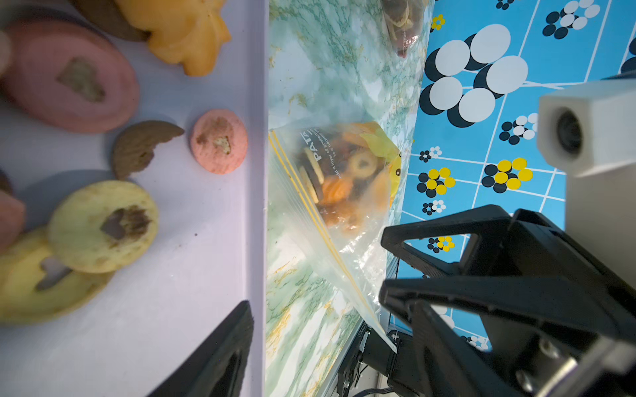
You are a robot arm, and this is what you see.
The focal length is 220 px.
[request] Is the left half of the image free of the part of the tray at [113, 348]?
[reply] No
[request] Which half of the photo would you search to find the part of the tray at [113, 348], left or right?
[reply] Left
